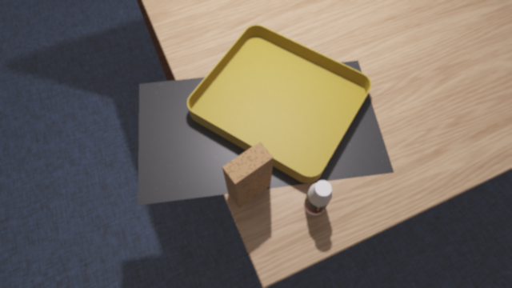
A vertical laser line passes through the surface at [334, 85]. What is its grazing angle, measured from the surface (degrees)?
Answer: 90
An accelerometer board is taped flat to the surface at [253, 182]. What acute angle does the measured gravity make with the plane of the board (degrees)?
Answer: 0
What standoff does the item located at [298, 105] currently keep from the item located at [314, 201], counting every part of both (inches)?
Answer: 1
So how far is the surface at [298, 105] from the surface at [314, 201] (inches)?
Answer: 10
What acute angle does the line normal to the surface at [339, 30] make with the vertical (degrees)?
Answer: 0
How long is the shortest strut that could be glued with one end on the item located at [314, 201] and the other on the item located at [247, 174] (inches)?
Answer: 3
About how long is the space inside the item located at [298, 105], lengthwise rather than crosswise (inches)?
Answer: 13
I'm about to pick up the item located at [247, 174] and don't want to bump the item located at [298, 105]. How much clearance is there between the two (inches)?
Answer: 1
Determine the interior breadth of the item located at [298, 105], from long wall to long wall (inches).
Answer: 11
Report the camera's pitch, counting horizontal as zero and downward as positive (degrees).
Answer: 64
